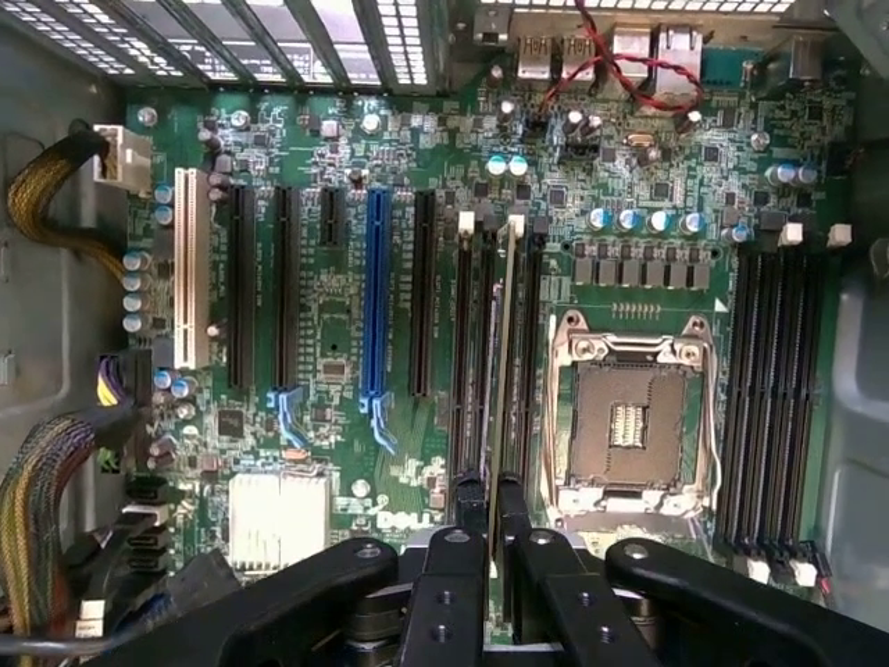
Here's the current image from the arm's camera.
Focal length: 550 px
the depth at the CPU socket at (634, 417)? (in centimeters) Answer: 24.7 cm
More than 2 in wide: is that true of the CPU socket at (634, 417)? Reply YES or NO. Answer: YES
